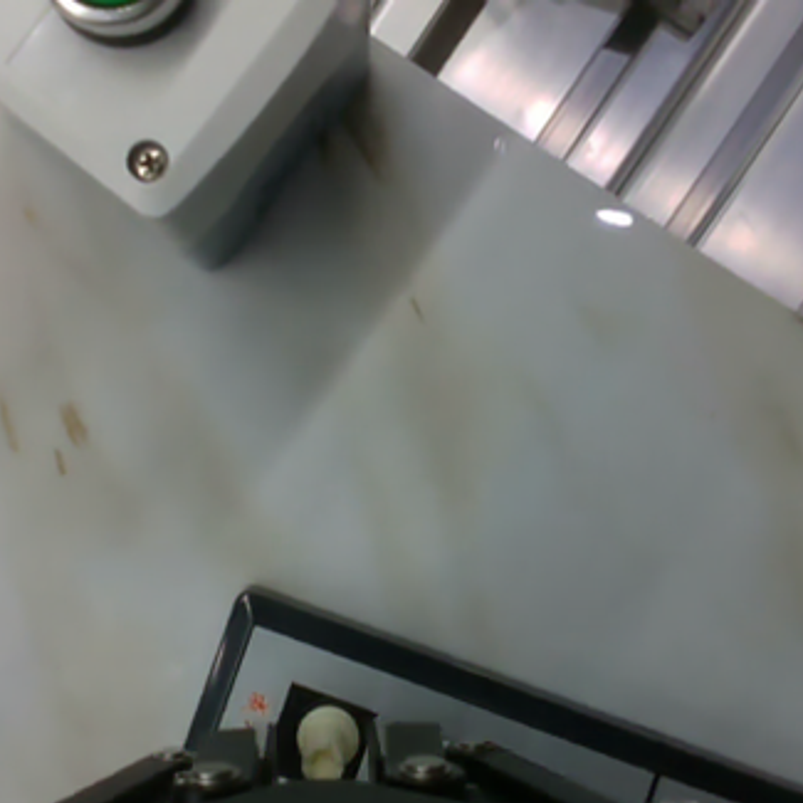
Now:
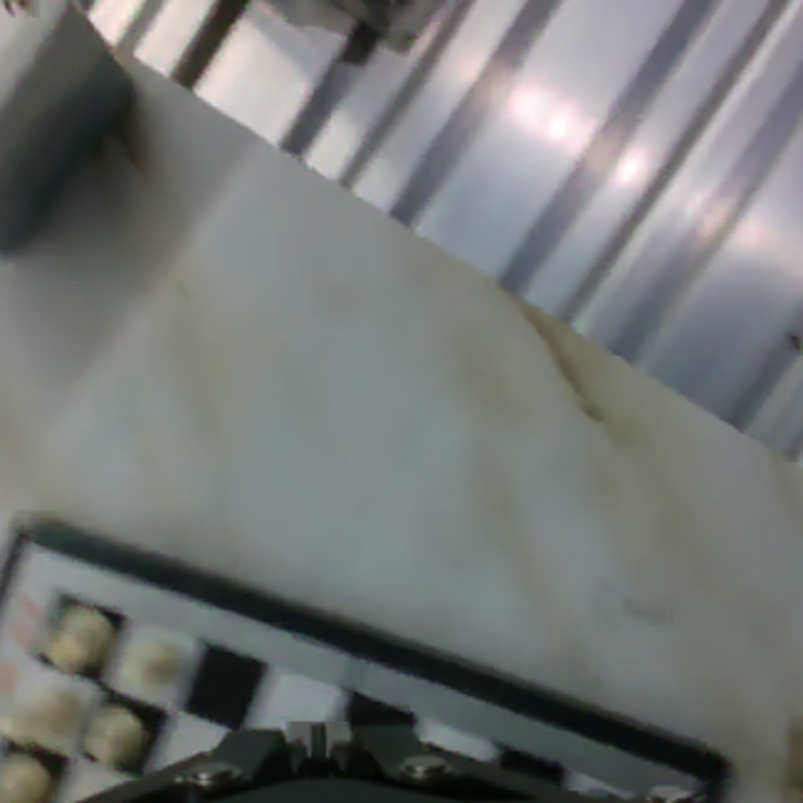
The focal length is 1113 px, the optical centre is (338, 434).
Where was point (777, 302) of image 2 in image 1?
out of view
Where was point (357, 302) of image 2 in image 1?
[629, 335]
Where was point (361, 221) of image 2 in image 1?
[639, 239]
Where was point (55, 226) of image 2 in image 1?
[272, 235]
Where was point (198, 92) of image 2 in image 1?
[444, 78]
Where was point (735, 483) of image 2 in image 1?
out of view
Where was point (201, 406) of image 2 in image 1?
[439, 453]
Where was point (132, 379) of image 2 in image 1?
[357, 418]
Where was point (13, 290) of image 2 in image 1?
[220, 309]
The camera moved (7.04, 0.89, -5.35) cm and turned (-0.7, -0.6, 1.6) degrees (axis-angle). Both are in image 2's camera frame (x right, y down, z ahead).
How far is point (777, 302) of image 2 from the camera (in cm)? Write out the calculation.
Match in image 1: out of view, so can't triangulate
Depth ≈ 33.2 cm
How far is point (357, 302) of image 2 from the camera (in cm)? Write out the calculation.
Match in image 1: (629, 335)
Lens distortion: small
Without the rotation = (629, 335) rotated by (0.7, 0.6, -1.6) degrees = (639, 313)
Disparity in x = 639 - 357 = 282 px
Pixels from centre = 639 - 338 = 301 px
Depth = (focal length × move right - pixels from centre × move ahead) / disparity = (1113 × 7.04 - 301 × (-5.35)) / 282 = (7835.52 - (-1610.35)) / 282 = 9445.87 / 282 = 33.5 cm
